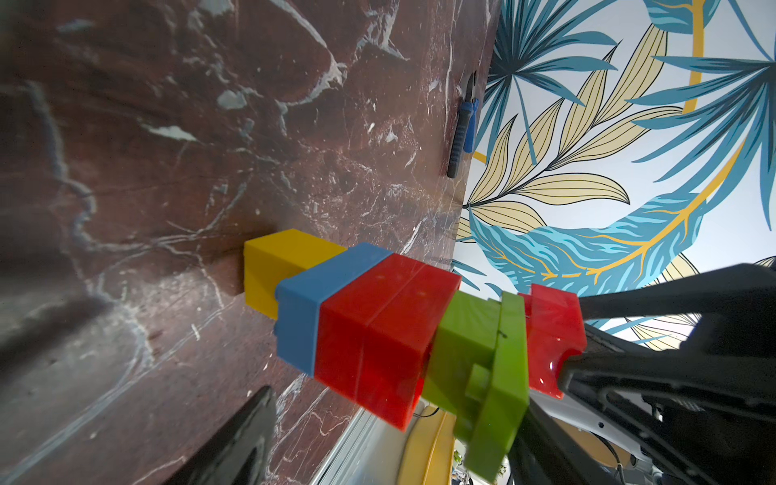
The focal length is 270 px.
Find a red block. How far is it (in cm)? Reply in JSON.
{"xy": [400, 334], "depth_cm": 8.7}
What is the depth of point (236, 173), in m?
0.124
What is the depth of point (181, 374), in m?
0.122
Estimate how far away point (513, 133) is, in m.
0.646
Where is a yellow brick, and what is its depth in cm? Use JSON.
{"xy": [281, 255], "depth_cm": 12.5}
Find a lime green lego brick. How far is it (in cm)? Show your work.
Position in the image: (505, 405)
Edge pixels: (489, 385), (528, 394)
Size in the image = √((528 - 489)² + (394 - 385)²) = 40 px
Actual size ≈ 1.0 cm
Depth = focal length × actual size / size in the image = 270 × 1.0 / 40 = 6.8 cm
